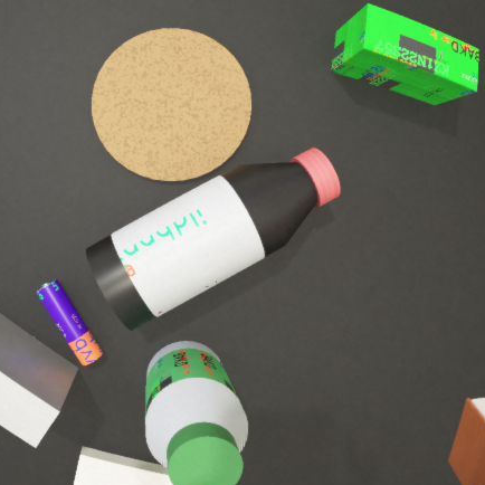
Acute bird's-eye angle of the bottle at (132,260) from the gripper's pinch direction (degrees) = 27
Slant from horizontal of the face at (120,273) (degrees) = 16
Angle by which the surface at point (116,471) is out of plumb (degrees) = 89
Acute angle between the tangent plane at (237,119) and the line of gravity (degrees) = 90
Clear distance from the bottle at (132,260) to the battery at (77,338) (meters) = 0.026
